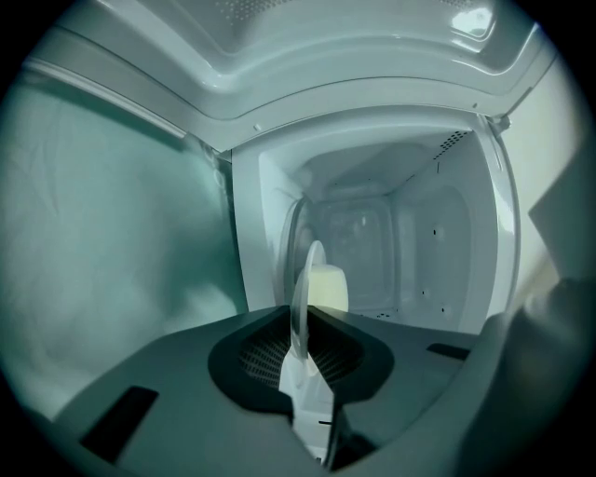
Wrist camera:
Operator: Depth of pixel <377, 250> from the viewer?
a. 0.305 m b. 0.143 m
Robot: a.
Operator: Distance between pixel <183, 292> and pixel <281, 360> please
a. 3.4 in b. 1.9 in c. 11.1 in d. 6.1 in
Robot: a.
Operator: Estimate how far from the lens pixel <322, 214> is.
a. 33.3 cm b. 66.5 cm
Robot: a.
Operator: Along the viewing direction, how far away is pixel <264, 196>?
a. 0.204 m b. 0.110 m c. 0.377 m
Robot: b.
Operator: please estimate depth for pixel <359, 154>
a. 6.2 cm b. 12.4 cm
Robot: b.
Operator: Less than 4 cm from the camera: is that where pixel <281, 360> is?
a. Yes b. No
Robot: b.
